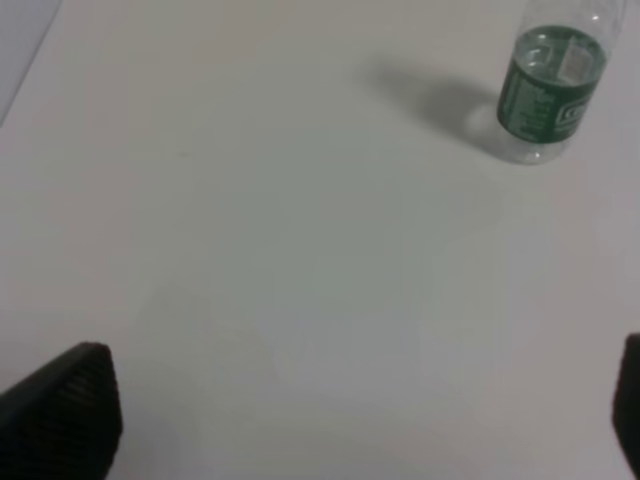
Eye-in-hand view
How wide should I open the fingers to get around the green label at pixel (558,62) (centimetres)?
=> 5.6cm
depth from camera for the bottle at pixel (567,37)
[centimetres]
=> 37.5cm
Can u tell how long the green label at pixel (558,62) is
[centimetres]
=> 8.0cm
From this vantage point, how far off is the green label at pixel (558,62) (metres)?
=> 0.381m
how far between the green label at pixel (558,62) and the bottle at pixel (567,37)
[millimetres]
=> 15mm
